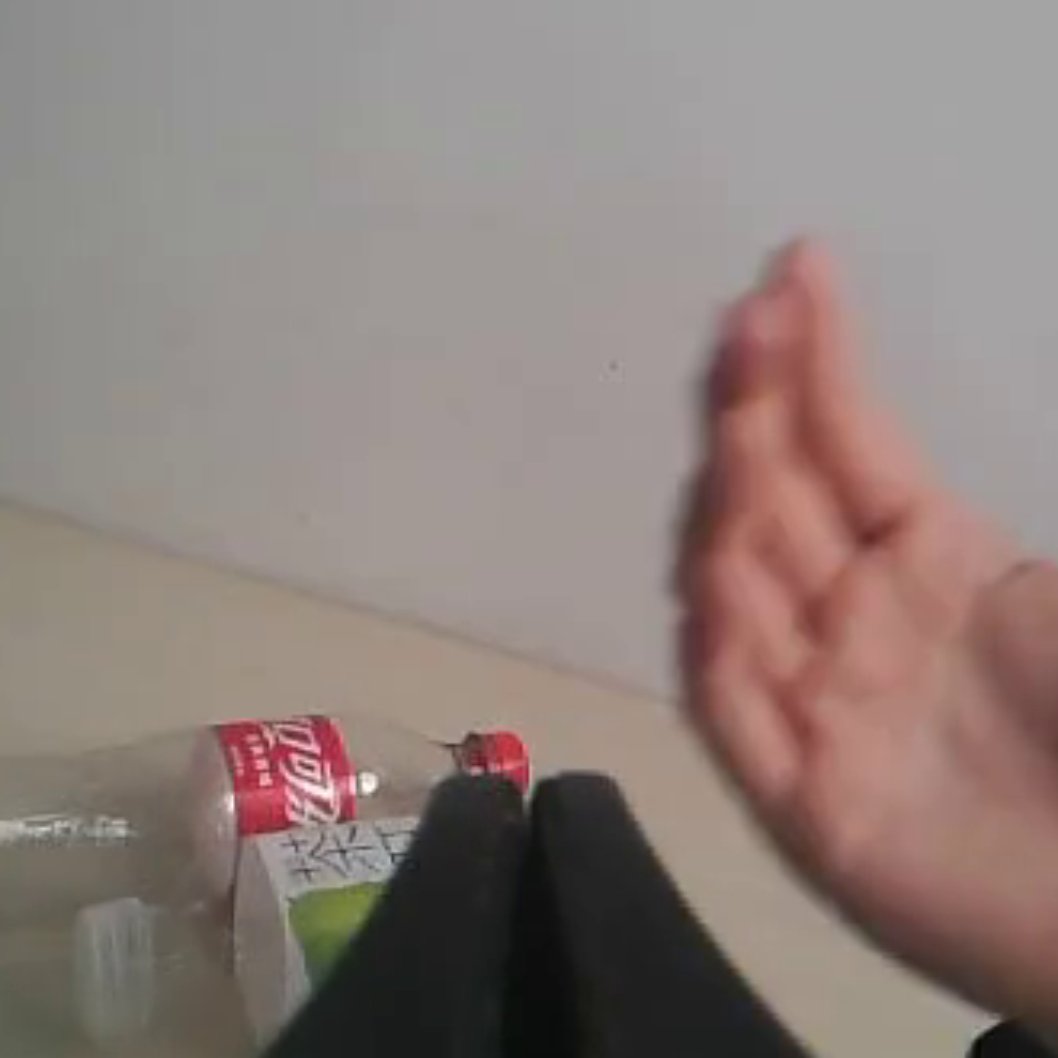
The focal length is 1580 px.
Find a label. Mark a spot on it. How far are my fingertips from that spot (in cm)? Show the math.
Where the fingertips would meet: pixel (539, 895), depth ≈ 12.0 cm
Label: pixel (290, 767), depth ≈ 57.5 cm
Ahead = object depth - fingertip depth = 57.5 - 12.0 = 45.5 cm
Right of the fingertips ≈ -8.5 cm
Down from the fingertips ≈ 8.1 cm
Distance = sqrt(ahead^2 + right^2 + down^2) = sqrt(45.5^2 + (-8.5)^2 + 8.1^2) = 47.0 cm
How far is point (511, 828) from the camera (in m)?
0.105
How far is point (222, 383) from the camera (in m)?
0.809
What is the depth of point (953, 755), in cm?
27.9
